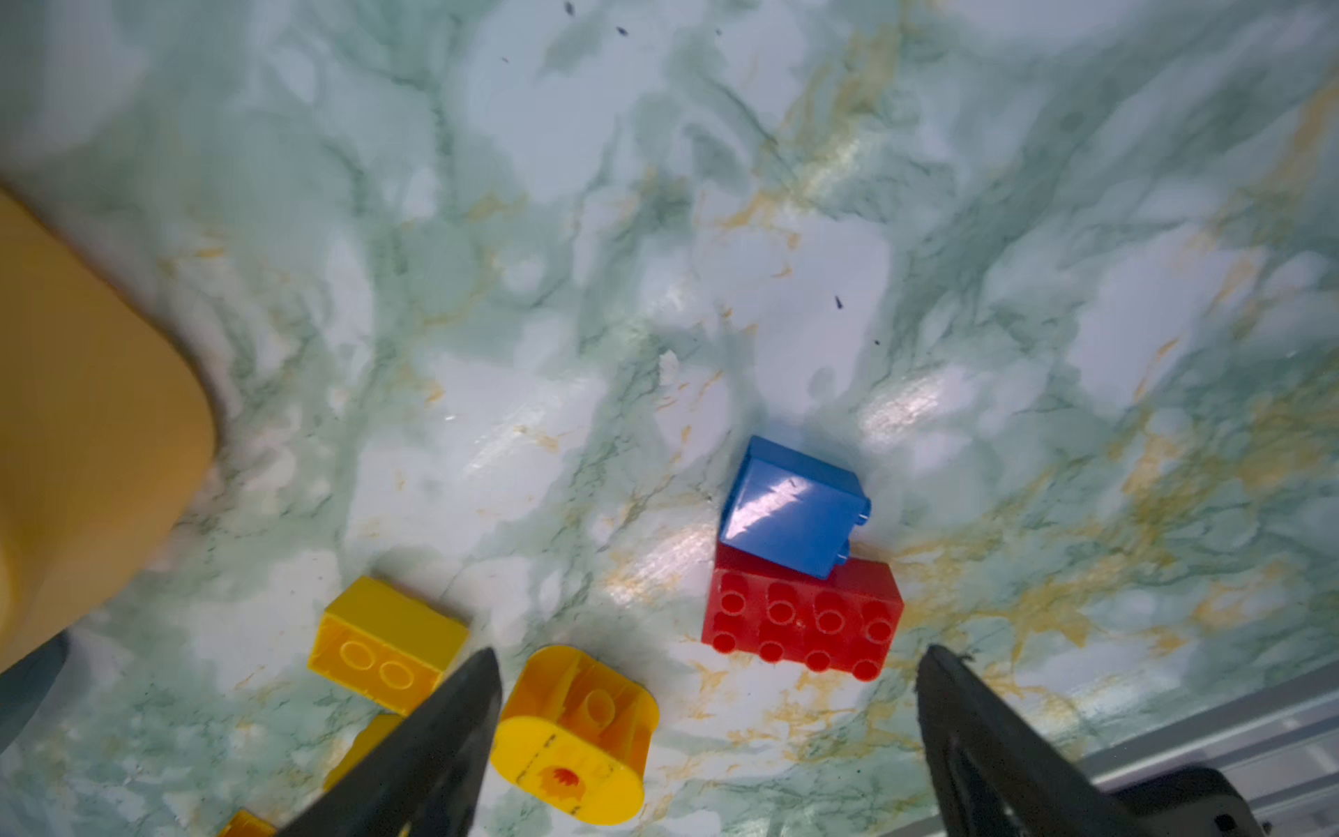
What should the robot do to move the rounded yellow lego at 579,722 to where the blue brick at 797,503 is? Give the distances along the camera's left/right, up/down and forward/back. 7.6 centimeters to the right, 8.2 centimeters up and 2.7 centimeters back.
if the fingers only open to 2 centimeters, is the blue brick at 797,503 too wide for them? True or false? True.
